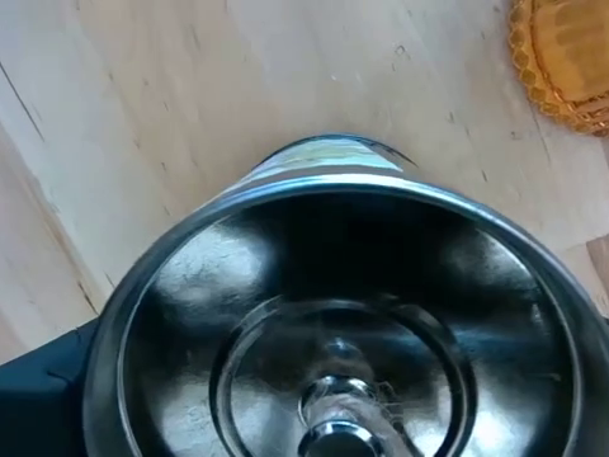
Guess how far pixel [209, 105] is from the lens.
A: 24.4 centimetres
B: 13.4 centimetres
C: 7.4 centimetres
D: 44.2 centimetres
B
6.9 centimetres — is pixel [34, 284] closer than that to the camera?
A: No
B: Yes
A
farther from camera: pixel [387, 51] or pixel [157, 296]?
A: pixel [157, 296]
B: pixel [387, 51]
B
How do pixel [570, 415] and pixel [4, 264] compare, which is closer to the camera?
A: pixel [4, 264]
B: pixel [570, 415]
B
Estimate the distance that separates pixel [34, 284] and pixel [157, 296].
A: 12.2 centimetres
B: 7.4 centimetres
A
